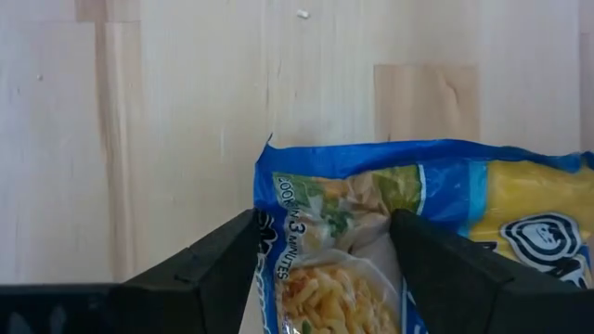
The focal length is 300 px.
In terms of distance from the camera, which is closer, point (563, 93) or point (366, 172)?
point (366, 172)

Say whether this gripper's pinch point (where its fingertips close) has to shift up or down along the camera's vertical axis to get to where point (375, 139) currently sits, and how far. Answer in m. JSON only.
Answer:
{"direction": "up", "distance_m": 0.031}

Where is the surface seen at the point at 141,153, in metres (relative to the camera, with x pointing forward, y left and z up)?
(0.109, 0.058, 0.006)

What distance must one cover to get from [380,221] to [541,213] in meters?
0.053

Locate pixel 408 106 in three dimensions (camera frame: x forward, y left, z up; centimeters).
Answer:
(11.7, -4.3, 2.5)

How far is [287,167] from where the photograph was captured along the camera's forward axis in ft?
0.323

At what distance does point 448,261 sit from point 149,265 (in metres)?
0.100

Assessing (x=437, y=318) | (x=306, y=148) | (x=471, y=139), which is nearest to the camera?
(x=437, y=318)

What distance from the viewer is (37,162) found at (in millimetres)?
106

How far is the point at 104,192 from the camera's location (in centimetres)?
10.8

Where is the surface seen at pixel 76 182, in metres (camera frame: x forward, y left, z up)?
(0.108, 0.081, -0.005)

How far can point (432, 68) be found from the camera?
11.7 centimetres

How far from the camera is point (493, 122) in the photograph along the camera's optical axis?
120 mm

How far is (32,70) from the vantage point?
0.106 m

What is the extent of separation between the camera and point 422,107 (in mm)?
117

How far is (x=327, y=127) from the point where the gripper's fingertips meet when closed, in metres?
0.035

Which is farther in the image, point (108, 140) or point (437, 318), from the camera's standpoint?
point (108, 140)

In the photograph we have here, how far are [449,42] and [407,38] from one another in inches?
0.67

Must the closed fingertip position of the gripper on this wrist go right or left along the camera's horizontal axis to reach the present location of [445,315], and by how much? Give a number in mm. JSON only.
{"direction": "right", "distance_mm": 26}

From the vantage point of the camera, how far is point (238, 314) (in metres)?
0.082

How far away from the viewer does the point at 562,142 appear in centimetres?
12.2

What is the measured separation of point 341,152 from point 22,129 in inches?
4.43

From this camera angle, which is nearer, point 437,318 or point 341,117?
point 437,318

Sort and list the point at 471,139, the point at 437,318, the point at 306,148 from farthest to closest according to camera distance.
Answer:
the point at 471,139 > the point at 306,148 > the point at 437,318

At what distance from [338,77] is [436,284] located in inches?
3.05

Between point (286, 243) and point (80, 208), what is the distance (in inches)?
3.01

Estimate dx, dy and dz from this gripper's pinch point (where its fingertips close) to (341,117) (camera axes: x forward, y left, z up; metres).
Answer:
(0.005, -0.006, 0.039)
